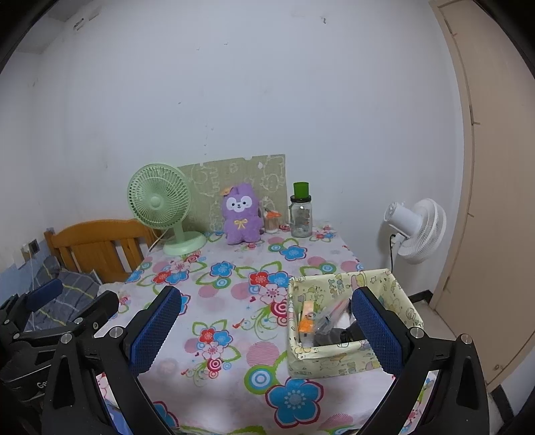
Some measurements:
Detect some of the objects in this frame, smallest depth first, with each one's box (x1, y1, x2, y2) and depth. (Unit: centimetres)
1. yellow fabric storage box: [287, 269, 423, 379], 22.0 cm
2. clear plastic bag: [313, 297, 350, 335], 28.1 cm
3. green desk fan: [127, 164, 207, 256], 54.9 cm
4. white fan: [384, 198, 446, 264], 65.2 cm
5. glass jar: [290, 195, 312, 238], 68.4 cm
6. purple plush toy: [221, 183, 263, 245], 71.3 cm
7. green patterned board: [180, 155, 288, 232], 77.3 cm

